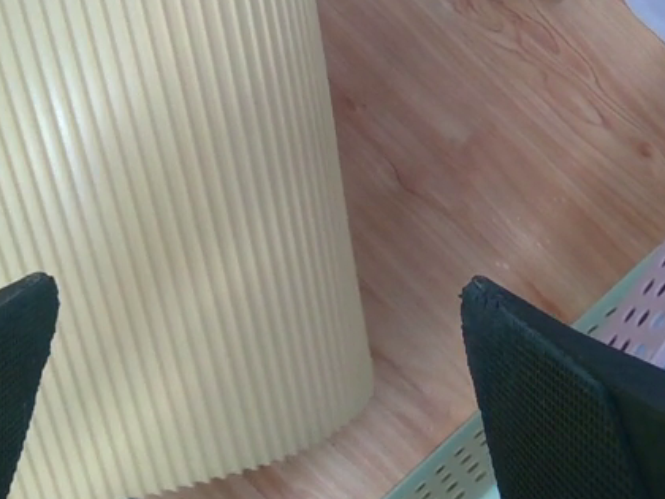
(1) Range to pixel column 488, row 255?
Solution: 421 mm
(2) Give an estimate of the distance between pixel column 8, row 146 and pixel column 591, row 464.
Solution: 168 mm
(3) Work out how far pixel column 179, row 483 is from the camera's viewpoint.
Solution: 225 mm
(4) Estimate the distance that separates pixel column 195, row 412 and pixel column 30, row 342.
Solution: 91 mm
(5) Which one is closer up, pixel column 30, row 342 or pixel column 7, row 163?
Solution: Pixel column 30, row 342
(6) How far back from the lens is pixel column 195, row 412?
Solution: 216 mm
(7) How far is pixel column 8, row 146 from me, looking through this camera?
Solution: 187 mm
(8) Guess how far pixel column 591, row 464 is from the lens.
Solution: 92 mm
